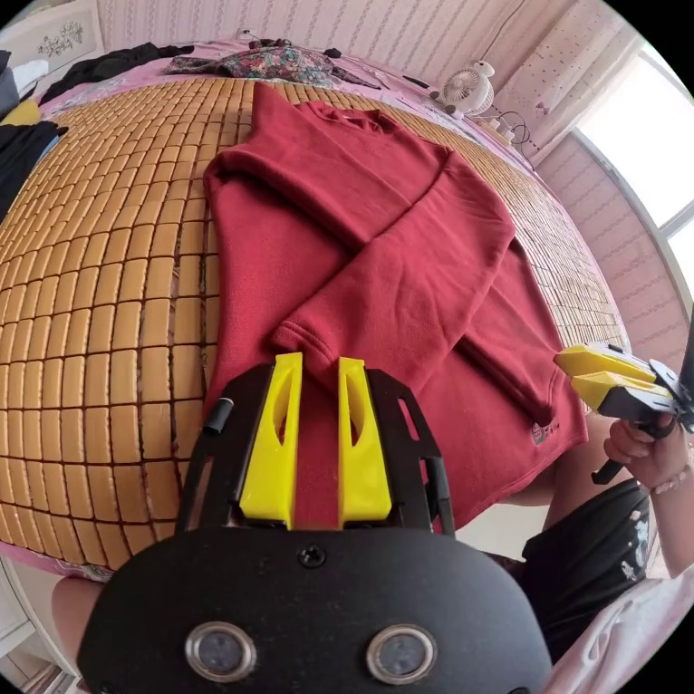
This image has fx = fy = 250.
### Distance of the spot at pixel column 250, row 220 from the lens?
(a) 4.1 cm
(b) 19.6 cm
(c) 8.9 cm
b

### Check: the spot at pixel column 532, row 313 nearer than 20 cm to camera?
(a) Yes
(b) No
b

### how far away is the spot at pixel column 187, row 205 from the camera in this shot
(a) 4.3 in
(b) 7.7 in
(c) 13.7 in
b

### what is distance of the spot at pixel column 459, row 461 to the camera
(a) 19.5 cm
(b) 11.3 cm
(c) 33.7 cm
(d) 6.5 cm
a

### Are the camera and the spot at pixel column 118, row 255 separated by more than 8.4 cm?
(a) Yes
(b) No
a

